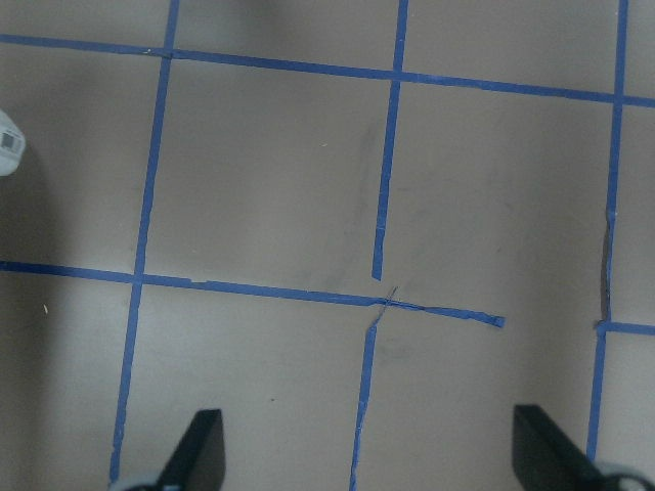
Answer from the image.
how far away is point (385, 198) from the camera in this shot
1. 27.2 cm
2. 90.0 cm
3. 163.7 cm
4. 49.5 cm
4
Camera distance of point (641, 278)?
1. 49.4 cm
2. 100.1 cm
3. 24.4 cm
1
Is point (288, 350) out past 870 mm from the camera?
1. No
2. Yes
1
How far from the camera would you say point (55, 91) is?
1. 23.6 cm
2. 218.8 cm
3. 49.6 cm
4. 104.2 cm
3
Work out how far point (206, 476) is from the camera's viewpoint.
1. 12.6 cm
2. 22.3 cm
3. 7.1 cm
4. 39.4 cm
1
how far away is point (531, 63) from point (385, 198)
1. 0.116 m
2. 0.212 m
2
